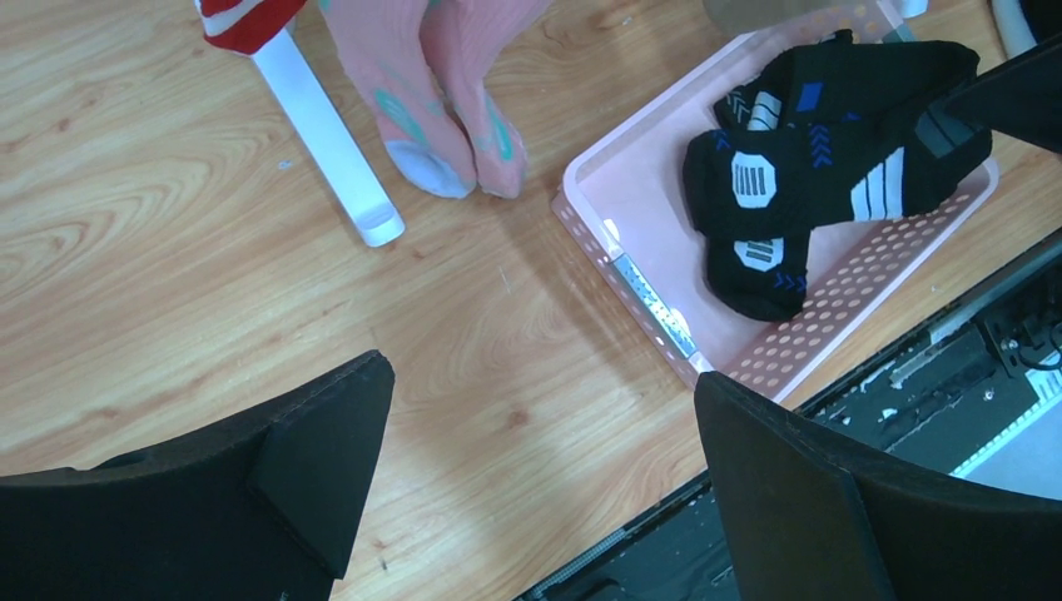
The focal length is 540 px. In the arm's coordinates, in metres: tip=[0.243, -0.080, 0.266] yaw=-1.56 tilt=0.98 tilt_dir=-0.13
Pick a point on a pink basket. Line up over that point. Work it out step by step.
Pink basket: at (618, 205)
Spot straight below the gripper: (471, 362)
Offset right in the picture ≈ 0.110 m
Offset up in the picture ≈ 0.124 m
Picture right, in the arm's axes = (cos(yaw), sin(yaw)) = (cos(-1.56), sin(-1.56)) = (0.011, -1.000)
Picture up, in the arm's axes = (-sin(yaw), cos(yaw)) = (1.000, 0.011)
Move = offset right · picture right + offset up · picture up = 0.110 · (0.011, -1.000) + 0.124 · (1.000, 0.011) = (0.125, -0.109) m
New position = tip + move = (0.243, -0.080) + (0.125, -0.109) = (0.368, -0.189) m
Length of the move = √(0.125² + (-0.109)²) = 0.166 m
Lined up already (within 0.02 m)? 0.166 ≥ 0.02, so no
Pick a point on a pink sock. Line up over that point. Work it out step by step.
Pink sock: at (470, 28)
Spot straight below the gripper: (471, 362)
Offset right in the picture ≈ -0.019 m
Offset up in the picture ≈ 0.135 m
Picture right, in the arm's axes = (cos(yaw), sin(yaw)) = (cos(-1.56), sin(-1.56)) = (0.011, -1.000)
Picture up, in the arm's axes = (-sin(yaw), cos(yaw)) = (1.000, 0.011)
Move = offset right · picture right + offset up · picture up = -0.019 · (0.011, -1.000) + 0.135 · (1.000, 0.011) = (0.135, 0.020) m
New position = tip + move = (0.243, -0.080) + (0.135, 0.020) = (0.378, -0.060) m
Length of the move = √(0.135² + 0.020²) = 0.136 m
Lined up already (within 0.02 m)? 0.136 ≥ 0.02, so no
